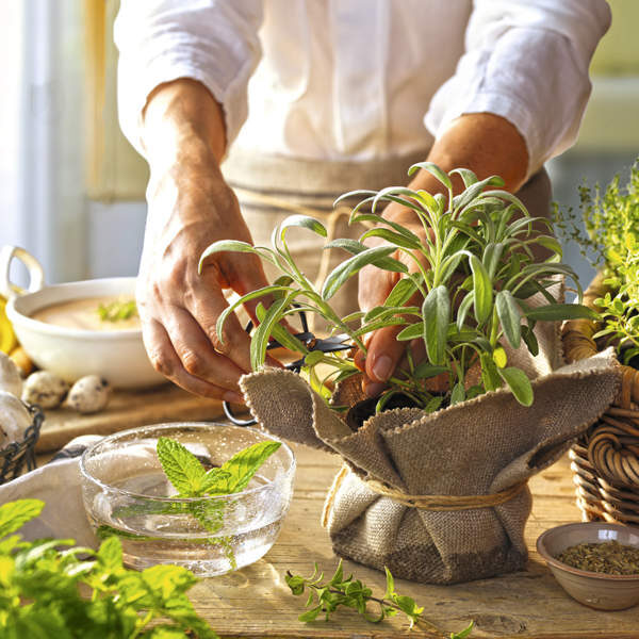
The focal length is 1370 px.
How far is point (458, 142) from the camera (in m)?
1.11
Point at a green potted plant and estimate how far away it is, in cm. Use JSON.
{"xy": [469, 339], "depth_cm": 82.1}
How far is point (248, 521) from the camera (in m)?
0.84
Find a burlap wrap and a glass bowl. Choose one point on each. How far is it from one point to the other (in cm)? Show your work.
Burlap wrap: pixel (439, 464), depth ~ 81.7 cm
Glass bowl: pixel (184, 521), depth ~ 83.3 cm
Gap across the image ~ 15.7 cm
Depth gap = 83.3 - 81.7 = 1.6 cm
Total distance = sqrt(gap across the image**2 + depth gap**2) = sqrt(15.7**2 + 1.6**2) = 15.8 cm
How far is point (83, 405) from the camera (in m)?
1.16
